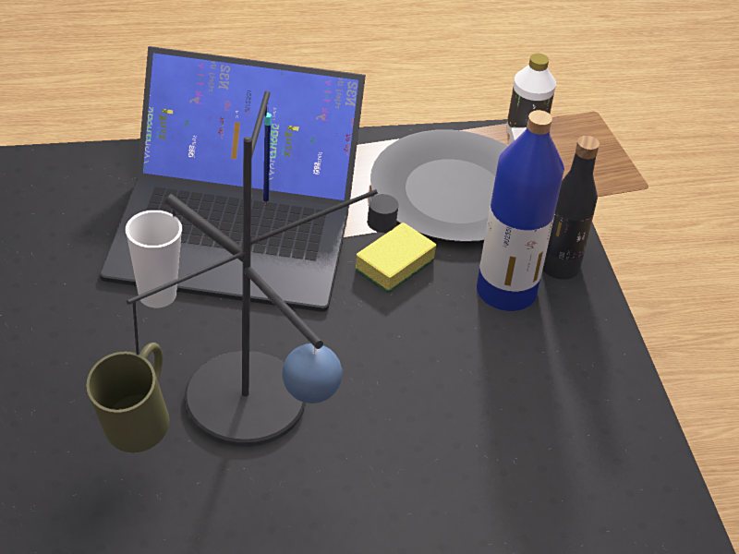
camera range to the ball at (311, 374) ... 148 centimetres
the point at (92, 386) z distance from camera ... 153 centimetres
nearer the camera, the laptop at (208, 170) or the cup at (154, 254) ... the cup
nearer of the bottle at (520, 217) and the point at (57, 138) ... the bottle at (520, 217)
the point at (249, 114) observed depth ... 203 centimetres
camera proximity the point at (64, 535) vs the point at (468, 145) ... the point at (64, 535)
